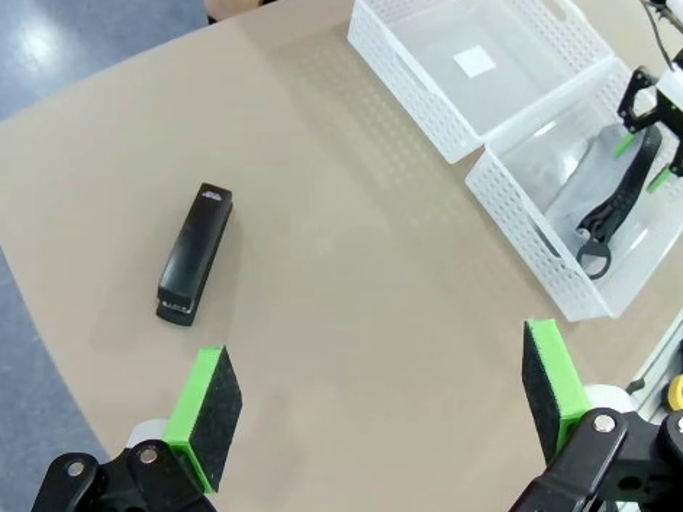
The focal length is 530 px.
Find the depth of the stapler. No need to be exact.
40 cm
is the stapler thinner than 2 cm across
no
Compute the real length of the stapler. No need to be exact.
12 cm
